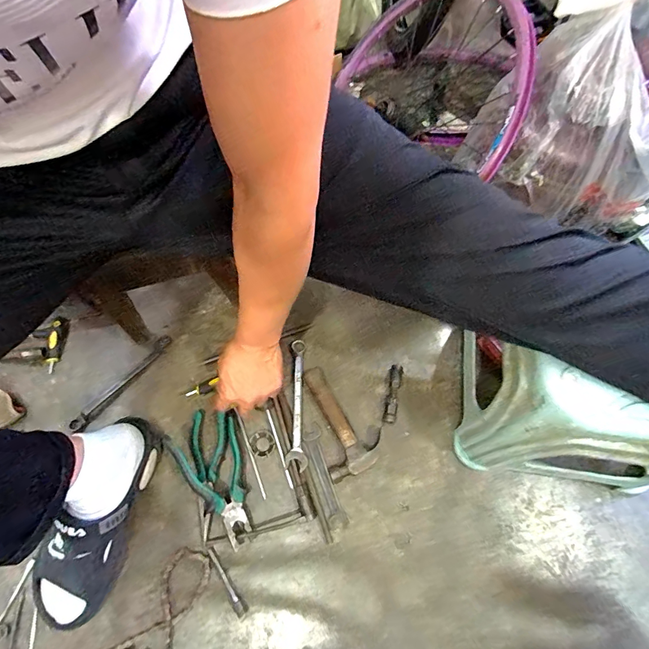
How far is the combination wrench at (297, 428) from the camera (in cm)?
64.4
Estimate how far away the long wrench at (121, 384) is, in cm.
67.2
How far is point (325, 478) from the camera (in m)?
0.597
